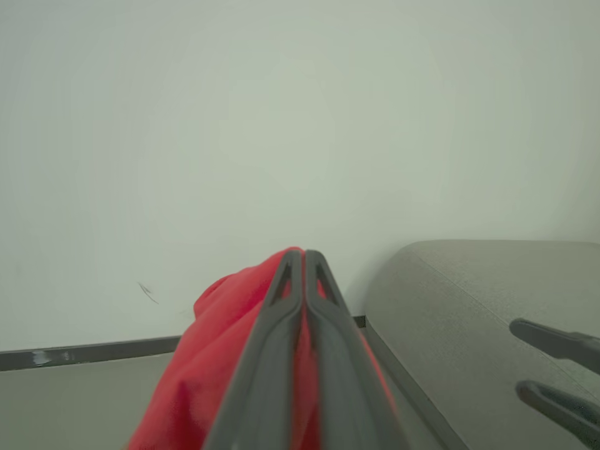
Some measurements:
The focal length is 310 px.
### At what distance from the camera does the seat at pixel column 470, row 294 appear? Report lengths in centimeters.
55.2 centimeters.

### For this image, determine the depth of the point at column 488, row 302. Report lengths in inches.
20.7 inches.

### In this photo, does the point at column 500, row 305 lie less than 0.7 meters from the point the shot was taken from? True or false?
True.

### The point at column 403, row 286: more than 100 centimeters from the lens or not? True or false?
False.

